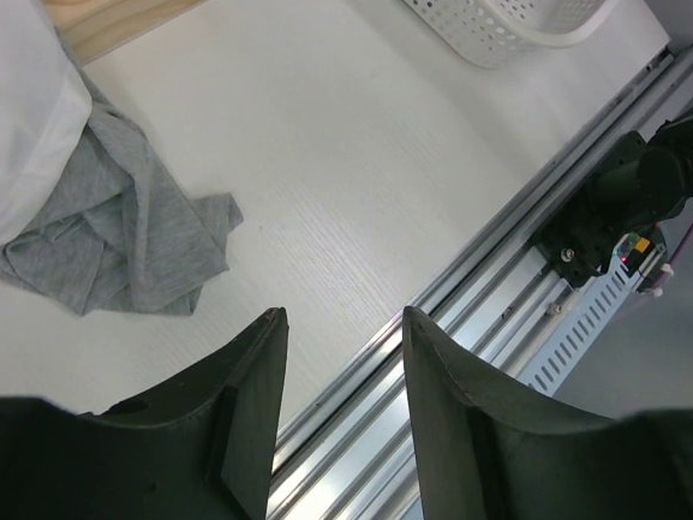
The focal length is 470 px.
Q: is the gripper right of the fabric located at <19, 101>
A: Yes
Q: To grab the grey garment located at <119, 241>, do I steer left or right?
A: left
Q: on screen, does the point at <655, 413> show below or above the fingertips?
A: Below
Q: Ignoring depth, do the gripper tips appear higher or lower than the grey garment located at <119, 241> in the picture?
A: Lower
